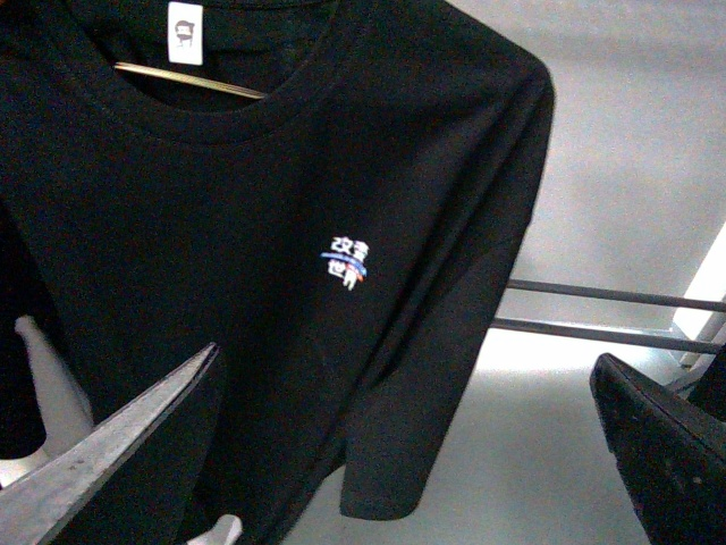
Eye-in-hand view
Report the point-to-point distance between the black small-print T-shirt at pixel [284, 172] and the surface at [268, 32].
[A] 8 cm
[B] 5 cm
[A]
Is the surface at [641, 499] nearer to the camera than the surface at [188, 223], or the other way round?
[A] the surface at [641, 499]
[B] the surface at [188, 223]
[A]
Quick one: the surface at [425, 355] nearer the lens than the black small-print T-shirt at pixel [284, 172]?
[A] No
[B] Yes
[A]
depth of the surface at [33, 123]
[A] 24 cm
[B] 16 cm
[A]
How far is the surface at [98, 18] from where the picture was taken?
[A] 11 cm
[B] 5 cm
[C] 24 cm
[C]
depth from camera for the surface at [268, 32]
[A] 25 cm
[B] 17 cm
[A]
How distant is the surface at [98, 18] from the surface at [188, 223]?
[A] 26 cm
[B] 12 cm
[B]
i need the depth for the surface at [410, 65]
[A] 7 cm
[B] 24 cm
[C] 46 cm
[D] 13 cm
[B]
